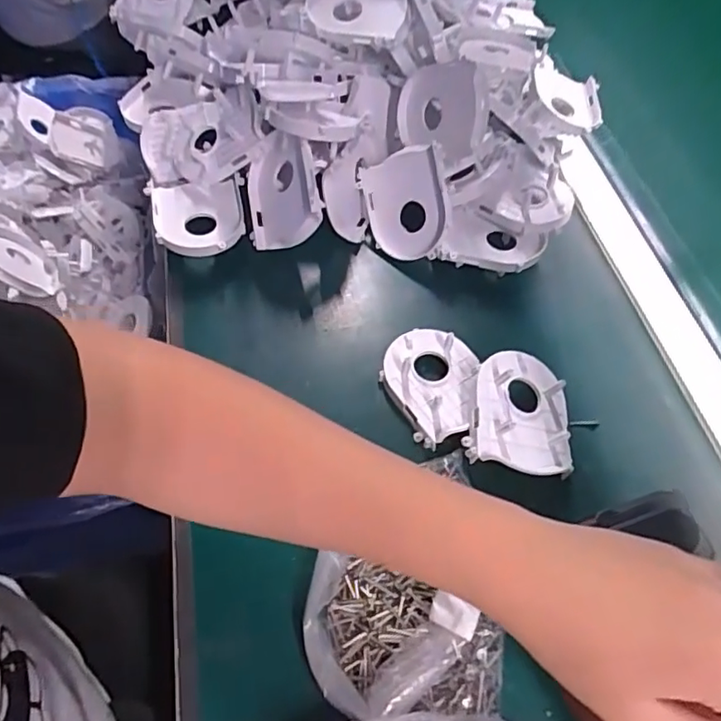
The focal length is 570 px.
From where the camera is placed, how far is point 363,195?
1.461 feet

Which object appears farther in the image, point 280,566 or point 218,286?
point 218,286

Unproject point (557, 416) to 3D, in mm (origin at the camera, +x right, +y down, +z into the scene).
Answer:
(125, 36, 366)

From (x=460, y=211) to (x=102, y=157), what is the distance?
522mm

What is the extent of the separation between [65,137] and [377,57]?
1.445 ft

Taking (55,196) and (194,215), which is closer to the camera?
(194,215)

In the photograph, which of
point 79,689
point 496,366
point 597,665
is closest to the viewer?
point 597,665

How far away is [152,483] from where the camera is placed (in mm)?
265

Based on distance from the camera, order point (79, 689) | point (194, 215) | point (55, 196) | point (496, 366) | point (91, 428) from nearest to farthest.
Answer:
1. point (91, 428)
2. point (79, 689)
3. point (496, 366)
4. point (194, 215)
5. point (55, 196)

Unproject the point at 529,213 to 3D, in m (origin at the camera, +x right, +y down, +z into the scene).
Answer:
(0.126, -0.109, 0.426)

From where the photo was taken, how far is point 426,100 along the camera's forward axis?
17.39 inches

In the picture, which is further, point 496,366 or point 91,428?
point 496,366

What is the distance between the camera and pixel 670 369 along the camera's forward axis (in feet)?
1.29

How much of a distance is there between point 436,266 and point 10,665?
0.35m

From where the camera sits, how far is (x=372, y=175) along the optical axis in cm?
45.0

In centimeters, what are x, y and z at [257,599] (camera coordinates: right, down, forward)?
(-5.6, 12.9, 31.1)

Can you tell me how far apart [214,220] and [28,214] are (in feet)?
1.17

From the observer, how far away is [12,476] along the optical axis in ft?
0.75

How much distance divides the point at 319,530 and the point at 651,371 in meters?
0.27

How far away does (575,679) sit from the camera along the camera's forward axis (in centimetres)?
22.3

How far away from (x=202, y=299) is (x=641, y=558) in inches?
13.35

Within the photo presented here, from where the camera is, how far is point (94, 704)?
0.998 feet

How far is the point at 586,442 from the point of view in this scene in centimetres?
37.7
